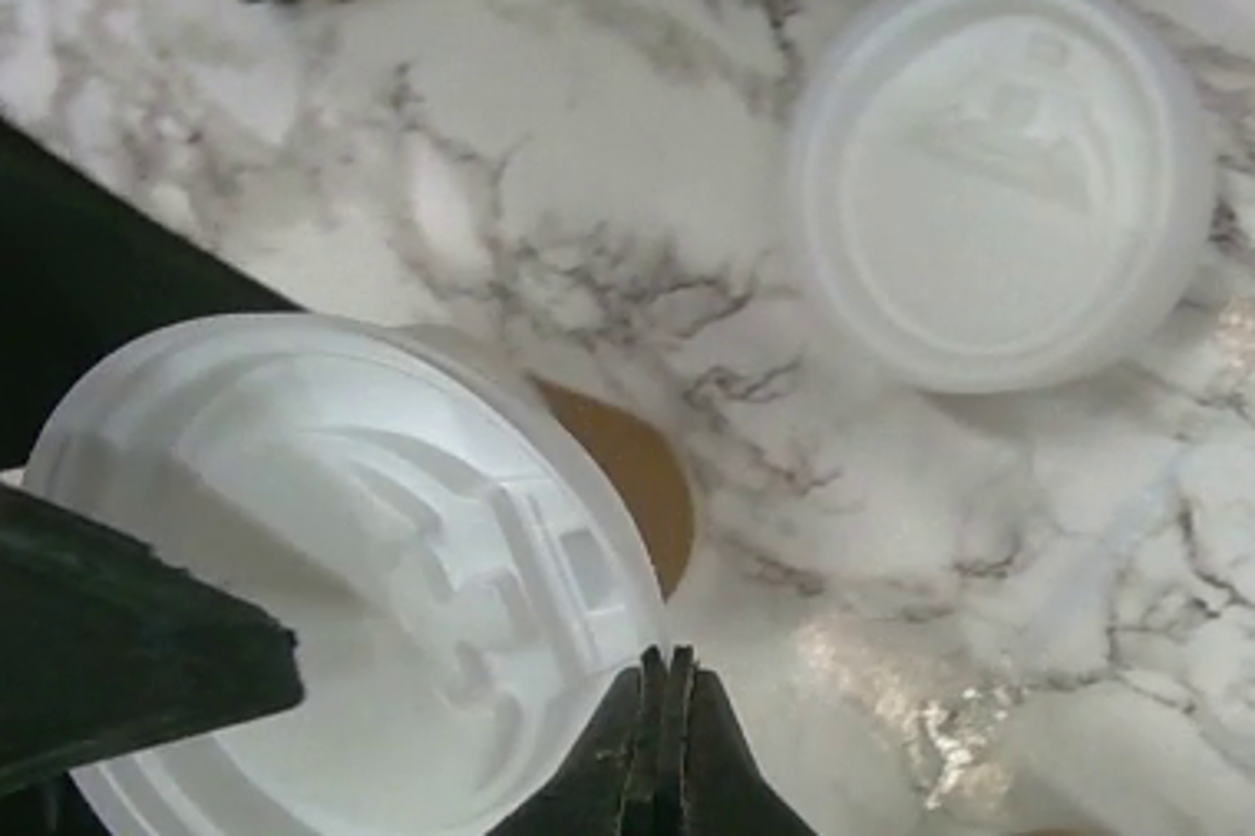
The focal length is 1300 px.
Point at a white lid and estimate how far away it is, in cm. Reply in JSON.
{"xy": [999, 147], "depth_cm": 28.2}
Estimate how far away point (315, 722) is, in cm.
17.7
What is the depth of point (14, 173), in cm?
19.2
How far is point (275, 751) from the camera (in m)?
0.180
